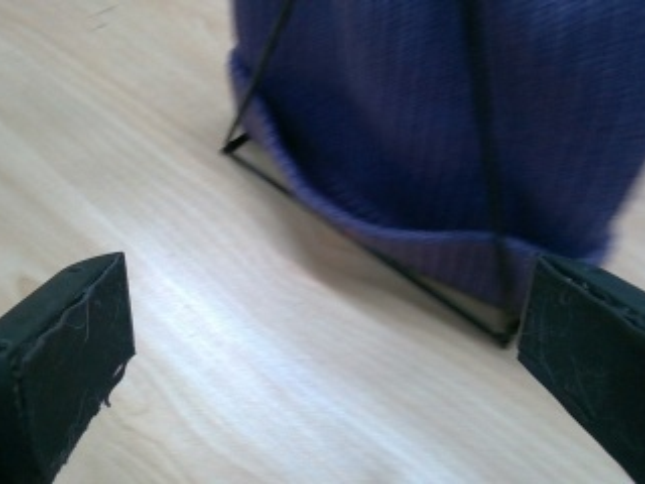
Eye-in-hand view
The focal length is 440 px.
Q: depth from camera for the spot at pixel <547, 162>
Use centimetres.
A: about 15 cm
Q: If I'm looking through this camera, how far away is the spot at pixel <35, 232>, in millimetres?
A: about 231 mm
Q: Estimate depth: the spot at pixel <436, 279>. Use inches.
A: about 8 in
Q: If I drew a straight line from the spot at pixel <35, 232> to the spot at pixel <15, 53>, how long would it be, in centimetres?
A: about 20 cm
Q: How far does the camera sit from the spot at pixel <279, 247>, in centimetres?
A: about 23 cm
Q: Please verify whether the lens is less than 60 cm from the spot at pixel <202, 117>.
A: yep
